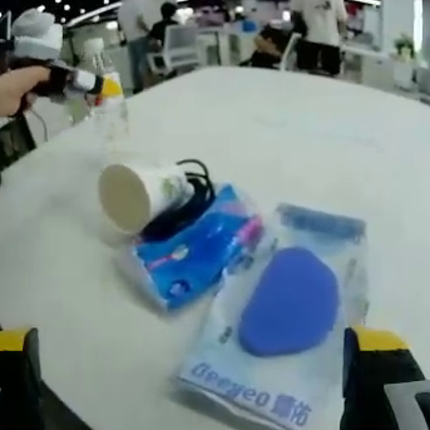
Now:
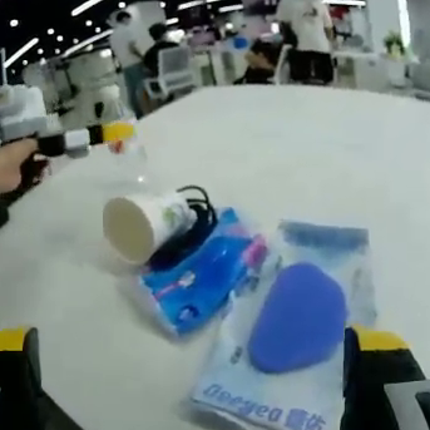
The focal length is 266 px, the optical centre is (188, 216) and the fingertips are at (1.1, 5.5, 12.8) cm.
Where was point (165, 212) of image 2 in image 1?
[163, 183]
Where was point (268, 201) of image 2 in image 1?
[267, 182]
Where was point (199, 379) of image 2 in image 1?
[187, 357]
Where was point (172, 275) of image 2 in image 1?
[165, 247]
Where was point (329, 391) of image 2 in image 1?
[317, 379]
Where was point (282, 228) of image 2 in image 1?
[280, 211]
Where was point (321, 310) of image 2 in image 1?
[313, 297]
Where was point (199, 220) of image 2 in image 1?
[197, 194]
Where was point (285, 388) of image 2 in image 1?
[273, 372]
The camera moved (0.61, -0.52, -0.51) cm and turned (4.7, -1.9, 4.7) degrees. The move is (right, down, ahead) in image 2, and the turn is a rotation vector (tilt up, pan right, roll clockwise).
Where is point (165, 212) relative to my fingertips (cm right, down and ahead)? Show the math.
Match in image 1: (163, 183)
Lens distortion: small
With the camera's turn undone = (163, 183) rotated by (-4.7, 1.9, -4.7) degrees = (170, 207)
Disparity in x = 170 - 165 = 5 px, too small to triangulate
Depth ~ 27.2 cm
Right of the camera = (x - centre x) * depth / focal length = (165 - 188) * 27.2 / 266 = -2.4 cm
Down from the camera = (y - centre y) * depth / focal length = (212 - 216) * 27.2 / 266 = -0.4 cm
Offset = (right, down, depth) - fingertips = (-2.4, -0.4, 27.2) - (1.1, 5.5, 12.8) = (-3.5, -5.9, 14.4) cm
Between the fingers? no
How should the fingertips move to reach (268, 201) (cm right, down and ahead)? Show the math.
Match in image 1: (267, 182)
Lens distortion: small
With the camera's turn undone = (267, 182) rotated by (-4.7, 1.9, -4.7) degrees = (274, 197)
Disparity in x = 274 - 268 = 6 px, too small to triangulate
Depth ~ 35.1 cm
Right of the camera ~ 11.0 cm
Down from the camera ~ -2.0 cm
Offset = (right, down, depth) - fingertips = (11.0, -2.0, 35.1) - (1.1, 5.5, 12.8) = (9.9, -7.5, 22.3) cm
Between the fingers? no
